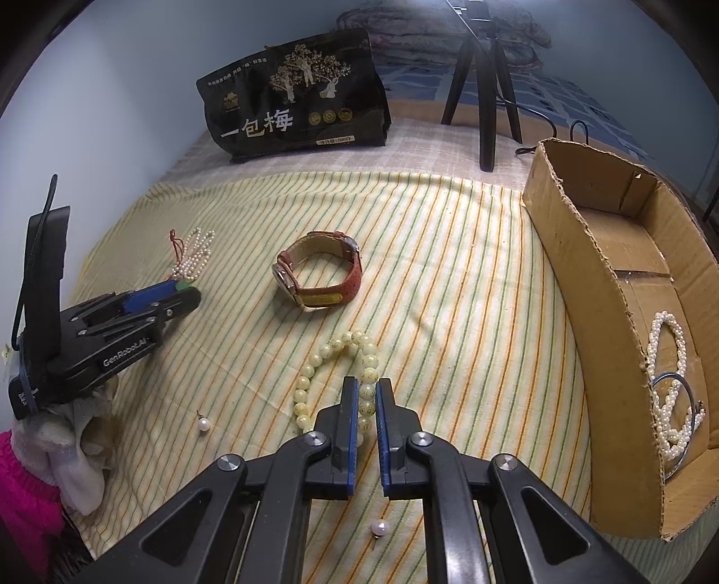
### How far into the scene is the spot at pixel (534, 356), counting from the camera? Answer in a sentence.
Relative to the camera, the spot at pixel (534, 356) sits at a depth of 0.136 m.

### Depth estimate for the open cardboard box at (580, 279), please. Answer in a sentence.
Judging by eye, the open cardboard box at (580, 279) is 0.118 m from the camera.

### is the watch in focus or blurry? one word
focus

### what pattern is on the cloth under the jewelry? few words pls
thin orange and green stripes

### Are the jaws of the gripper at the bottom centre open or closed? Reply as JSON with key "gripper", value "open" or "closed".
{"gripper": "closed"}

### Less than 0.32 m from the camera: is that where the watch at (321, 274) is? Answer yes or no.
yes

